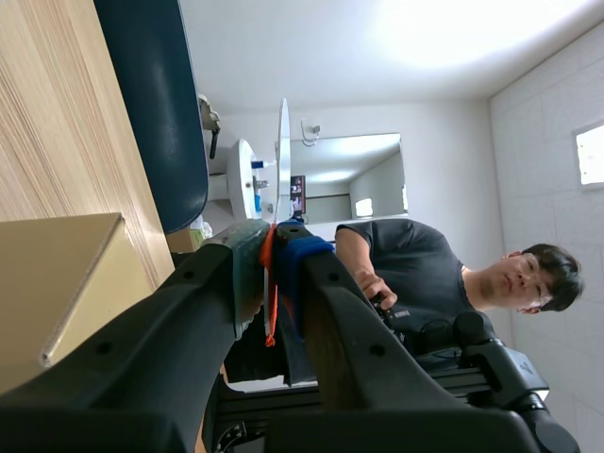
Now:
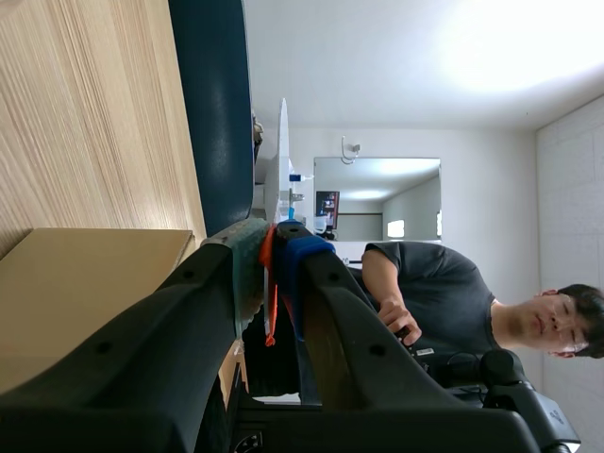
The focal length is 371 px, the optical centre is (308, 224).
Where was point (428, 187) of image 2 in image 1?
[391, 163]
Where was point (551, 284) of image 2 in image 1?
[514, 245]
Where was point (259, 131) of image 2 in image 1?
[215, 119]
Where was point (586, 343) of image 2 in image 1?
[550, 297]
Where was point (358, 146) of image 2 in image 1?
[318, 127]
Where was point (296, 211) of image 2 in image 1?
[262, 199]
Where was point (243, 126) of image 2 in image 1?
[189, 110]
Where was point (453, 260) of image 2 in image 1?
[422, 231]
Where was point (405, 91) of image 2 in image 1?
[359, 67]
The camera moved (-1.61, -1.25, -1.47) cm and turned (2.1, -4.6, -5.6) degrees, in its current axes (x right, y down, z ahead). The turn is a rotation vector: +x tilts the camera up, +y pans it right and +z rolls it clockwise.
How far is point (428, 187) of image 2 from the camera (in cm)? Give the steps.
Match in image 1: (391, 163)
Lens distortion: small
With the camera's turn undone = (391, 163) rotated by (-2.1, 4.6, 5.6) degrees = (427, 186)
Shift in x = 427 - 428 = -1 px, too small to triangulate
Estimated depth ≈ 268.2 cm
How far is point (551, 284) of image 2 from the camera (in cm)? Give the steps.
Match in image 1: (514, 245)
Lens distortion: small
With the camera's turn undone = (514, 245) rotated by (-2.1, 4.6, 5.6) degrees = (552, 283)
Shift in x = 552 - 551 = 1 px, too small to triangulate
Estimated depth ≈ 230.8 cm
